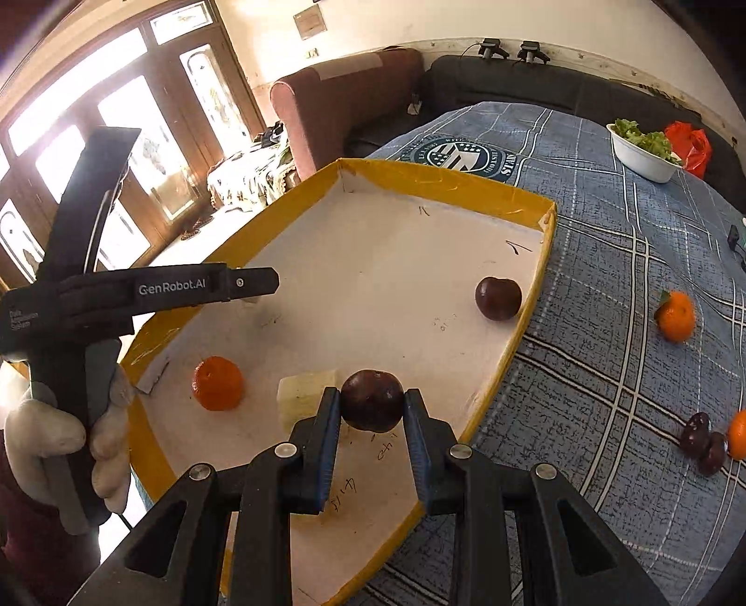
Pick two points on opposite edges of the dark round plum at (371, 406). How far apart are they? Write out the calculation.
Physical size ≈ 2.5 cm
Endpoints: (368, 430), (376, 370)
Size in pixels = sqrt((376 - 368)^2 + (430 - 370)^2) = 61 px
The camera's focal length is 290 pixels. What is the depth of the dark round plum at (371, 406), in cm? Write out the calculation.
Depth = focal length * physical size / size in pixels = 290 * 2.5 / 61 = 11.9 cm
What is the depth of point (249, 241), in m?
0.241
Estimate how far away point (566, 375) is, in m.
0.141
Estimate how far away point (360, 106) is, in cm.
111.2
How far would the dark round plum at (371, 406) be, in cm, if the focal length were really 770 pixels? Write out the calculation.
Depth = focal length * physical size / size in pixels = 770 * 2.5 / 61 = 31.6 cm
